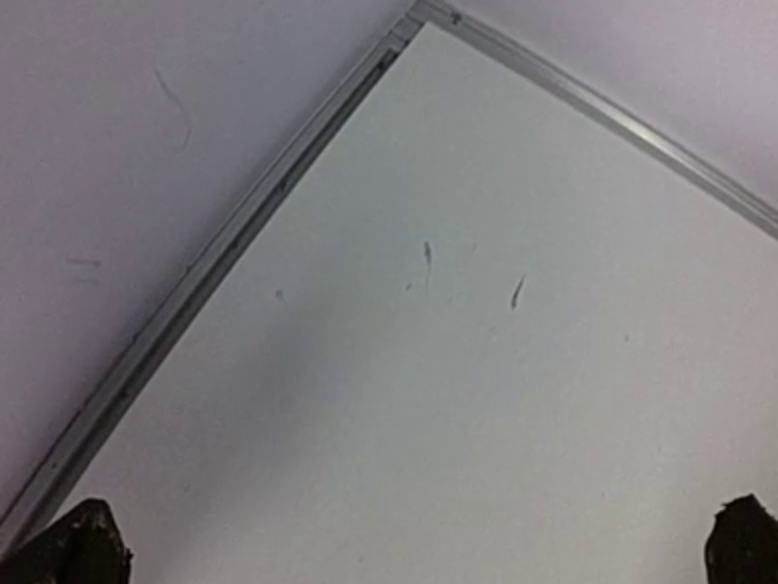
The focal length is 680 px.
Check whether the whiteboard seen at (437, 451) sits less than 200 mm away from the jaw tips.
Nope
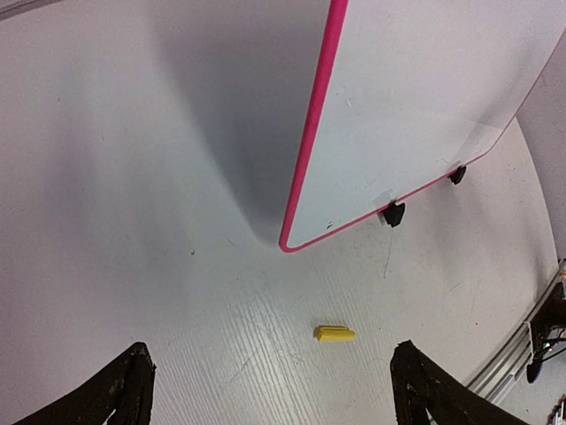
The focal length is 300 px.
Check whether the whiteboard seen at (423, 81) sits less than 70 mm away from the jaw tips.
Nope
